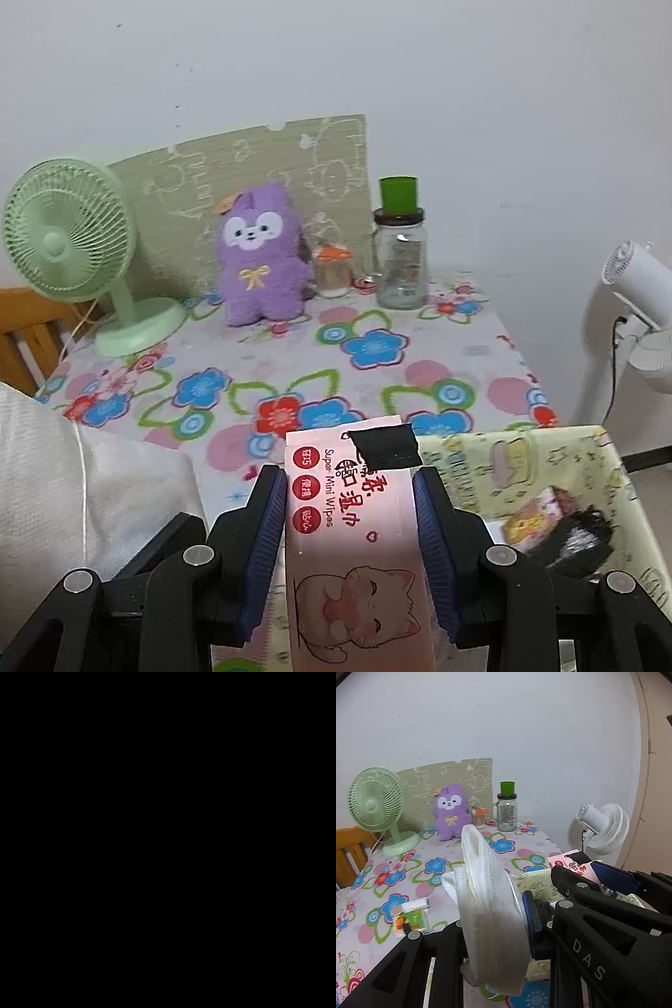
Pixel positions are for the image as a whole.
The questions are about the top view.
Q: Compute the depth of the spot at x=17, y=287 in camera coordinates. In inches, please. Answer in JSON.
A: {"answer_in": 27.4}
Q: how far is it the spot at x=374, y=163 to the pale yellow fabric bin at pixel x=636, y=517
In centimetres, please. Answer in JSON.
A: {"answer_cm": 60.5}
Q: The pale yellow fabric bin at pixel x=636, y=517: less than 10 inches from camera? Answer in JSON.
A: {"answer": true}
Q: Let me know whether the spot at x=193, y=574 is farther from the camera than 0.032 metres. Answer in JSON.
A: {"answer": true}
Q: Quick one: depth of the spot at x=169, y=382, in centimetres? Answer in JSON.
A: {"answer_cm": 50.0}
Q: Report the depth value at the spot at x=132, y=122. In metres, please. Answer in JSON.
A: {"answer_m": 0.571}
